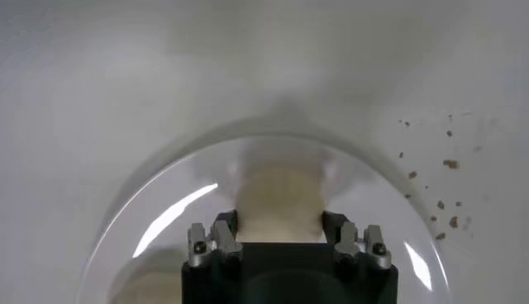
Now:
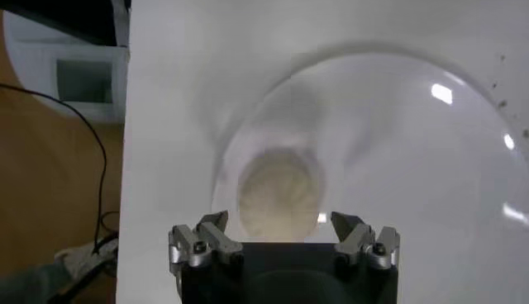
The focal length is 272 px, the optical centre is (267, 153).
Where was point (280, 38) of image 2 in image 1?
[160, 118]
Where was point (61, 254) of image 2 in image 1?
out of view
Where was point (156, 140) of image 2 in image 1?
[16, 246]
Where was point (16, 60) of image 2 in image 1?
out of view
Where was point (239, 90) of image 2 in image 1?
[115, 180]
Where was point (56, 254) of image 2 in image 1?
out of view
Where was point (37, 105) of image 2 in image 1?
out of view
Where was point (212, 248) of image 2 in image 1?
on the gripper
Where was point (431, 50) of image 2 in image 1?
[330, 121]
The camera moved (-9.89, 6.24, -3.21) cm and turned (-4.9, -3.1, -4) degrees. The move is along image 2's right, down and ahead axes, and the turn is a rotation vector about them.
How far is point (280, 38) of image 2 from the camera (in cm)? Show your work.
Same point in image 1: (160, 118)
Lens distortion: small
With the camera's turn undone = (160, 118) rotated by (4.9, 3.1, 4) degrees = (179, 88)
Shift in x = 179 - 280 = -101 px
Pixels from centre = 179 - 267 = -88 px
Depth = (focal length * move right - pixels from centre * move ahead) / shift = (272 * (-9.89) - (-88) * (-3.21)) / (-101) = (-2690.08 - 282.48) / (-101) = -2972.56 / (-101) = 29.4 cm
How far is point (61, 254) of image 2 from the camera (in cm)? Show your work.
Same point in image 1: out of view, so can't triangulate
Depth ~ 99.4 cm
